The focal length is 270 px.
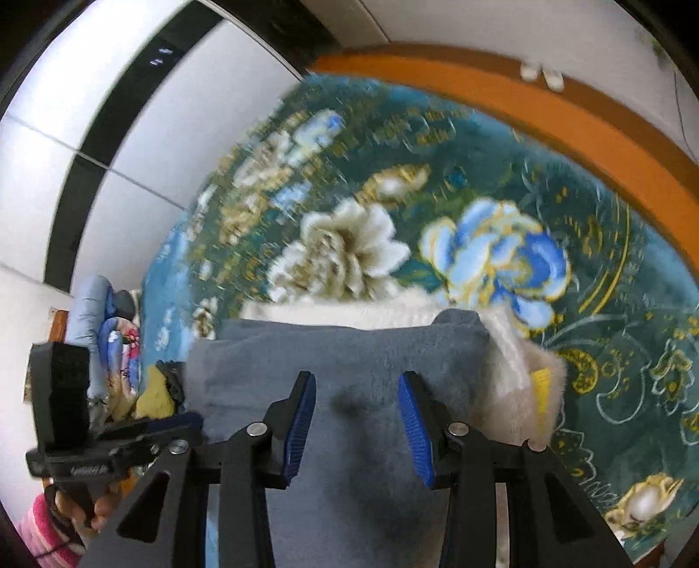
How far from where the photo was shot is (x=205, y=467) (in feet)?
0.200

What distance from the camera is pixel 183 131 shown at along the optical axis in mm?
1027

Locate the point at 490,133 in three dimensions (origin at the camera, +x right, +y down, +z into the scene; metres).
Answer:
(0.222, -0.279, 0.326)

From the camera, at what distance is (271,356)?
0.176m

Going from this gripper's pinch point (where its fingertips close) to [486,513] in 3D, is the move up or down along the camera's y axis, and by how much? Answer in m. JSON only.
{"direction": "down", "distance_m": 0.018}

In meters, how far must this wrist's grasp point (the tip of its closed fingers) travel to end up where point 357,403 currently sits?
0.014

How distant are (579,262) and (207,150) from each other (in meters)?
1.692

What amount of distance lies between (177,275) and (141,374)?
21.11 inches

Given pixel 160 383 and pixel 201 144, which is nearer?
pixel 160 383

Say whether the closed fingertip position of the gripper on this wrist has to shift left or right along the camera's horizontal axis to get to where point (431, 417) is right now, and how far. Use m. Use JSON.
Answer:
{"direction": "right", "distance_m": 0.026}

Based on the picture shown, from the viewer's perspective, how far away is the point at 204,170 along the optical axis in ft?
4.145

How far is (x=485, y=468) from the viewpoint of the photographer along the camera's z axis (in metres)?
0.063

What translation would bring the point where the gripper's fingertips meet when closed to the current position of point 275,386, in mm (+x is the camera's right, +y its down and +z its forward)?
(-54, 17, 39)

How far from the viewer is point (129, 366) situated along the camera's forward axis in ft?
3.153

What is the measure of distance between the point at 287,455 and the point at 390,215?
374 mm

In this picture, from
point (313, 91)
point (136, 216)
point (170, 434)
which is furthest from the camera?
point (136, 216)

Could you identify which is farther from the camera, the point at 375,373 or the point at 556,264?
the point at 556,264

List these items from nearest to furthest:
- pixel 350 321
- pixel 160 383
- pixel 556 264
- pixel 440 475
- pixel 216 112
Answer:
pixel 440 475
pixel 350 321
pixel 556 264
pixel 160 383
pixel 216 112

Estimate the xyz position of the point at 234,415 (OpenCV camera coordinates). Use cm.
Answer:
(-8.9, 8.2, 17.5)

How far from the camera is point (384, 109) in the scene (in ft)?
1.586

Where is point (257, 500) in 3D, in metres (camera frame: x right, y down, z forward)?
(-0.025, 0.050, 0.053)

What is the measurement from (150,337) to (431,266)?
1194 millimetres

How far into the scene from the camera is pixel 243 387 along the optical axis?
0.179 meters

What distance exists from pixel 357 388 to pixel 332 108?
77.6 centimetres

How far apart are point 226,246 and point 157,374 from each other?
1.439 ft

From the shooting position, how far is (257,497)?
0.053m

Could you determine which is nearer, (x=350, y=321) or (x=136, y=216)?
(x=350, y=321)
